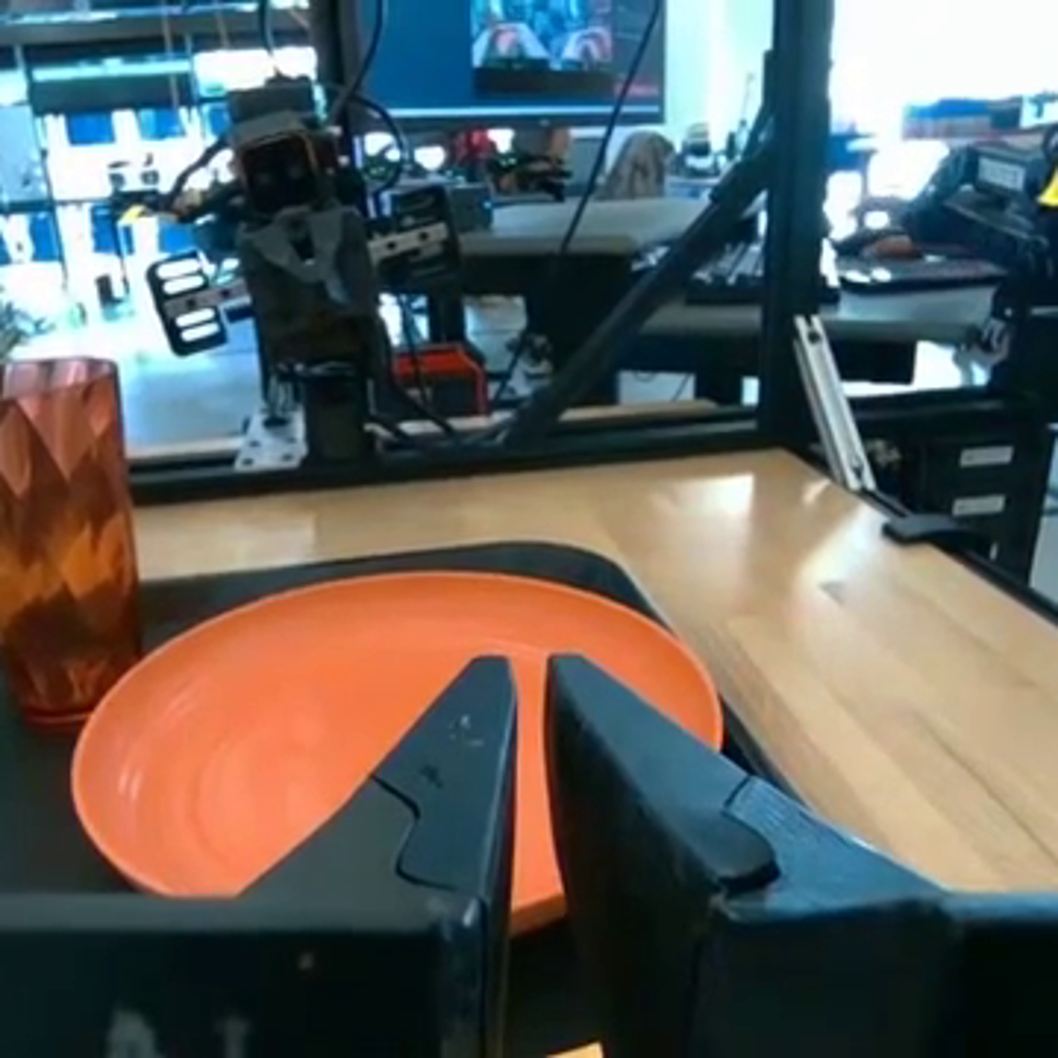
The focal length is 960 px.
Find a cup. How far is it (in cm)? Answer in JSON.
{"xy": [13, 424], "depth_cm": 39.5}
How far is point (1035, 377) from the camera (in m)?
0.80
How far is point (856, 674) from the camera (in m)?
0.45
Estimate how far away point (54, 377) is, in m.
0.44
